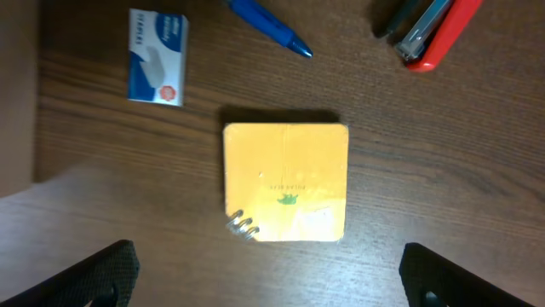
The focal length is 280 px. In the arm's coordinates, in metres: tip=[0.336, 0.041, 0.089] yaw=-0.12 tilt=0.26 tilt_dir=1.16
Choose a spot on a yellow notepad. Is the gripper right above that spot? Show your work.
Yellow notepad: pixel (286, 158)
Where the gripper would land: (260, 182)
Gap right in the picture: about 0.017 m
Gap up in the picture: about 0.016 m
Picture right, in the arm's axes = (cos(yaw), sin(yaw)) = (cos(-0.12), sin(-0.12)) = (0.993, -0.120)
Picture up, in the arm's axes = (-sin(yaw), cos(yaw)) = (0.120, 0.993)
Move = gap right * picture right + gap up * picture up = 0.017 * (0.993, -0.120) + 0.016 * (0.120, 0.993) = (0.019, 0.014) m
Goal = tip + move = (0.336, 0.041) + (0.019, 0.014) = (0.355, 0.055) m
Length of the move = sqrt(0.019^2 + 0.014^2) = 0.024 m
Lined up (within 0.02 m)? 0.024 >= 0.02, so no
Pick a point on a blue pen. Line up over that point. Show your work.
Blue pen: pixel (266, 20)
Where the gripper would land: (260, 182)
Gap right in the picture: about 0.003 m
Gap up in the picture: about 0.100 m
Picture right, in the arm's axes = (cos(yaw), sin(yaw)) = (cos(-0.12), sin(-0.12)) = (0.993, -0.120)
Picture up, in the arm's axes = (-sin(yaw), cos(yaw)) = (0.120, 0.993)
Move = gap right * picture right + gap up * picture up = 0.003 * (0.993, -0.120) + 0.100 * (0.120, 0.993) = (0.015, 0.099) m
Goal = tip + move = (0.336, 0.041) + (0.015, 0.099) = (0.351, 0.140) m
Length of the move = sqrt(0.015^2 + 0.099^2) = 0.100 m
Lined up to begin with (within 0.02 m)? 0.100 >= 0.02, so no
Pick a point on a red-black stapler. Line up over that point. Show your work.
Red-black stapler: pixel (422, 48)
Where the gripper would land: (260, 182)
Gap right in the picture: about 0.099 m
Gap up in the picture: about 0.086 m
Picture right, in the arm's axes = (cos(yaw), sin(yaw)) = (cos(-0.12), sin(-0.12)) = (0.993, -0.120)
Picture up, in the arm's axes = (-sin(yaw), cos(yaw)) = (0.120, 0.993)
Move = gap right * picture right + gap up * picture up = 0.099 * (0.993, -0.120) + 0.086 * (0.120, 0.993) = (0.109, 0.074) m
Goal = tip + move = (0.336, 0.041) + (0.109, 0.074) = (0.445, 0.115) m
Length of the move = sqrt(0.109^2 + 0.074^2) = 0.132 m
Lined up to begin with (within 0.02 m)? 0.132 >= 0.02, so no
